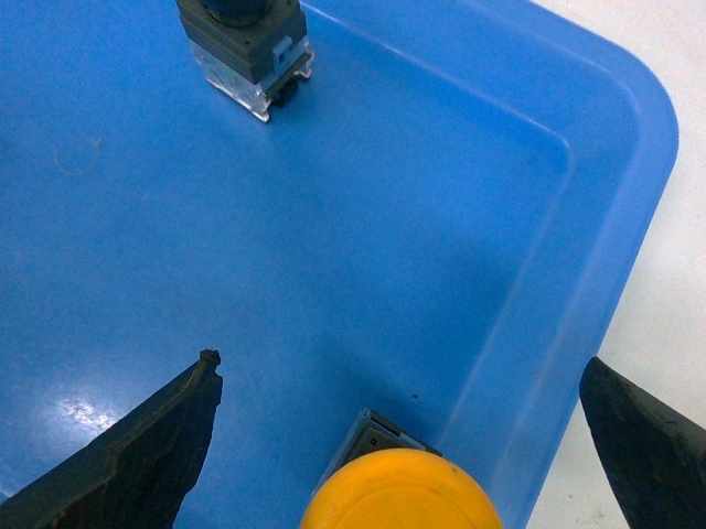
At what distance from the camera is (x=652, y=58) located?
0.201m

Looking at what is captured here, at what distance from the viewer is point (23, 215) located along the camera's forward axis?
168 mm

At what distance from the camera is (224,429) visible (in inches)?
5.97

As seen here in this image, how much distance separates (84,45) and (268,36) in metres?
0.097

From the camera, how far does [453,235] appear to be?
0.174 meters

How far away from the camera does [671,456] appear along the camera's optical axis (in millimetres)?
75

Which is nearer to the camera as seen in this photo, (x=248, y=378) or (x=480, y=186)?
(x=248, y=378)

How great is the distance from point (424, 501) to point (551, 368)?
80 mm

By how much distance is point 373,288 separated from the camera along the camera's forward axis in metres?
0.167

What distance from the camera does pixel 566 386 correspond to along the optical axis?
0.136 metres

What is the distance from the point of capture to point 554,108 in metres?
0.179

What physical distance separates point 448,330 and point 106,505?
12.2cm

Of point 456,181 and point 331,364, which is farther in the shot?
point 456,181

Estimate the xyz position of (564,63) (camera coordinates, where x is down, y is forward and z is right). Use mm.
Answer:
(-82, 168, 77)

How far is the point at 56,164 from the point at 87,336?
0.071 m

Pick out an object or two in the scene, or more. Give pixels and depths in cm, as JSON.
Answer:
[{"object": "shallow blue tray", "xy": [575, 274], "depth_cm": 14.6}, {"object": "yellow button", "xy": [398, 489], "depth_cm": 7.6}]

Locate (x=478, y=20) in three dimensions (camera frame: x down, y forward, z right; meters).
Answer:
(-0.100, 0.171, 0.045)
